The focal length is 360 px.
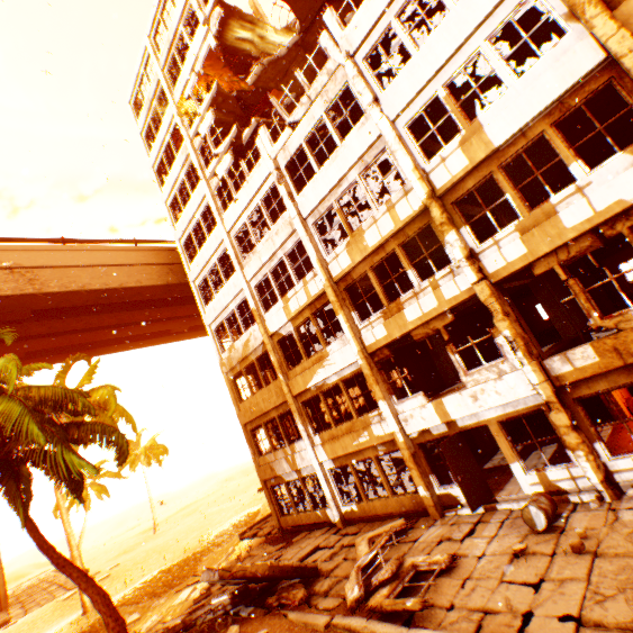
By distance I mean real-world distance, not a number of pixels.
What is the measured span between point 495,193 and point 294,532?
17.7 meters

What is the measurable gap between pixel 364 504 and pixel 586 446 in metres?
8.48

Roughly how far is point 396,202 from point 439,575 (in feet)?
33.5

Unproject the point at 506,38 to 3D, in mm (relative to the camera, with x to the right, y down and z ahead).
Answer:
(5623, -8226, 10178)

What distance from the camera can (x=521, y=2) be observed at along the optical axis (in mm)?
8391

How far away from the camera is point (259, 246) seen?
17.1m

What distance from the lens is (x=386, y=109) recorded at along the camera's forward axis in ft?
36.7

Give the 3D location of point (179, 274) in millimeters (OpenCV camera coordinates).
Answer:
(-9602, -2974, 25390)

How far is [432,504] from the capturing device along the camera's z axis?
38.6 ft

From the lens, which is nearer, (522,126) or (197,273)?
(522,126)

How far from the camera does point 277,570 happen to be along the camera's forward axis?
10.7 m

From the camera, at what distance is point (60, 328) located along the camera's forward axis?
2430 centimetres

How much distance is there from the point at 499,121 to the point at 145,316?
86.4ft

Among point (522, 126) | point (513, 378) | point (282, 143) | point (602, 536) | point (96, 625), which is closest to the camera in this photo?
point (602, 536)

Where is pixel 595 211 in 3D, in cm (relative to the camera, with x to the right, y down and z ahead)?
(627, -236, 785)

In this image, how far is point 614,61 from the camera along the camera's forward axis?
24.1 ft

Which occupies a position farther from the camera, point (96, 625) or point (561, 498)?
point (96, 625)

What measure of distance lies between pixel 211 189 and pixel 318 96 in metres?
8.58

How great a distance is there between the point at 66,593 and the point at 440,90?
39.1m

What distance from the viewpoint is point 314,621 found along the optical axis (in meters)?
8.91

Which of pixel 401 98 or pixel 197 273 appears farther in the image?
pixel 197 273

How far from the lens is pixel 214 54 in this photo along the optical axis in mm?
19224

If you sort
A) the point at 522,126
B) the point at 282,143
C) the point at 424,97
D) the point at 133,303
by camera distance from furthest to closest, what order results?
the point at 133,303 → the point at 282,143 → the point at 424,97 → the point at 522,126
